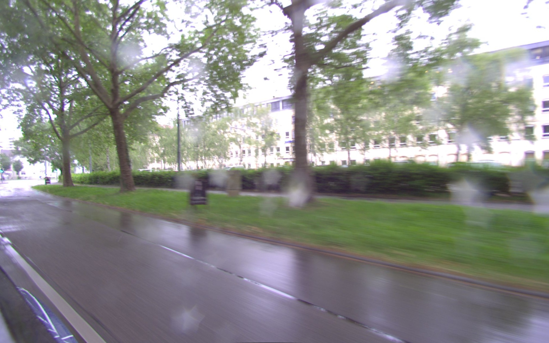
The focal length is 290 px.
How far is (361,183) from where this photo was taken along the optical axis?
14.1 metres

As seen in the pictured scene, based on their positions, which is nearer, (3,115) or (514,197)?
(514,197)

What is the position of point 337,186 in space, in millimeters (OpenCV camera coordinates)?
(3434, 780, 14536)

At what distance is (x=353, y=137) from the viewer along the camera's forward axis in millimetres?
32667

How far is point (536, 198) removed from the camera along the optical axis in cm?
982

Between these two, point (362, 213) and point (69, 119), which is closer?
point (362, 213)

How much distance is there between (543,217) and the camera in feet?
21.7

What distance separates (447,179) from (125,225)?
19167mm

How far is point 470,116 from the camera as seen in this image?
2466 cm

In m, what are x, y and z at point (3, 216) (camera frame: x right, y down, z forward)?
(-10.84, 1.82, 11.57)

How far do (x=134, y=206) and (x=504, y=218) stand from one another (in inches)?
534

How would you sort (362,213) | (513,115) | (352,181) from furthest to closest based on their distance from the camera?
1. (513,115)
2. (352,181)
3. (362,213)

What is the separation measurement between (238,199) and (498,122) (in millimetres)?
19341

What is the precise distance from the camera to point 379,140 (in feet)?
137

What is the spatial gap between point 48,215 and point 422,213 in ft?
46.3

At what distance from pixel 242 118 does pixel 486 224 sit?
41941 millimetres

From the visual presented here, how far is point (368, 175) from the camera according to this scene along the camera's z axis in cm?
1368

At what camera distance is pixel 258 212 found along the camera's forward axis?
32.0 ft

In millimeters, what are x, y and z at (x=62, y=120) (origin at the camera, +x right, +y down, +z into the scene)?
(-21456, -5035, 29504)

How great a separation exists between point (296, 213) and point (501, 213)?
5.45 m

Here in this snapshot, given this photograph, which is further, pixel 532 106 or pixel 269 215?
pixel 532 106

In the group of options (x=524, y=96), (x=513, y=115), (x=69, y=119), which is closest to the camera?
(x=524, y=96)

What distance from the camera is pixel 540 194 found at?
9.91 meters
